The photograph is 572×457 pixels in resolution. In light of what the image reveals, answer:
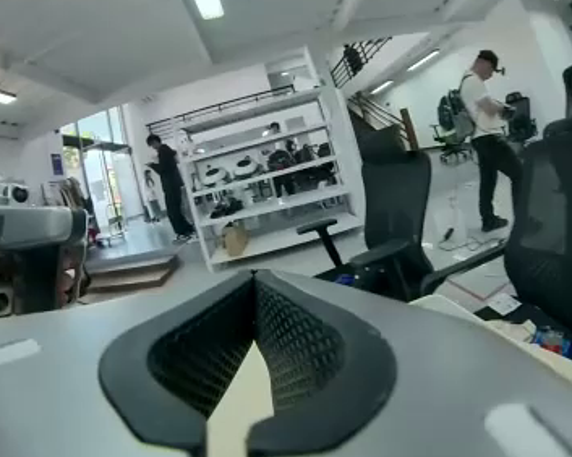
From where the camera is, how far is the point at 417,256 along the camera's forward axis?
3.414 feet

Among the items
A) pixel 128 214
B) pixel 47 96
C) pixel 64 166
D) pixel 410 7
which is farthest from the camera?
pixel 128 214

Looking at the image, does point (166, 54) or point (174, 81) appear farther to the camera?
point (174, 81)

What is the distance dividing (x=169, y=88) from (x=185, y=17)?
1.553 meters

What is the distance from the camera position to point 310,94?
9.119 ft

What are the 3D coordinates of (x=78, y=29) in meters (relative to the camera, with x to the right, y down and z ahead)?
(-2.004, -1.762, 1.292)

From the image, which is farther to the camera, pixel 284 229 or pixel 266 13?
pixel 284 229

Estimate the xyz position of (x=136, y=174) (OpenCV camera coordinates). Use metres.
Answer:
(-3.757, -1.198, 5.359)

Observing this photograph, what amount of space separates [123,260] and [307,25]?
4513mm

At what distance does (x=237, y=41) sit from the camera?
256.7cm

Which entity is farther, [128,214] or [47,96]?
[128,214]

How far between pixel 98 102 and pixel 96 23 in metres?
1.723

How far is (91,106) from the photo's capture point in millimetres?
2685

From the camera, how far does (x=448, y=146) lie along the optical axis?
428.5 cm

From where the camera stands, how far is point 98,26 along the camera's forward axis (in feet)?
4.498

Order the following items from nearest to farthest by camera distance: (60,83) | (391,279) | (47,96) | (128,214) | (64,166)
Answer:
1. (391,279)
2. (60,83)
3. (47,96)
4. (64,166)
5. (128,214)

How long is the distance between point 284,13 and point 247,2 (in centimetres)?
61.2

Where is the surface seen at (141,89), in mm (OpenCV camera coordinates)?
(-2139, -1941, 2781)

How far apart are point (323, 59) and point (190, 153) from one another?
7.475 feet

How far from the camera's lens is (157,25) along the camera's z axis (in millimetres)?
1714

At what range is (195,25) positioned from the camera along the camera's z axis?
67.74 inches

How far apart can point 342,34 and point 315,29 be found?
1.396 ft

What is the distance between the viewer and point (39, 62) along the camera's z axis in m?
1.432
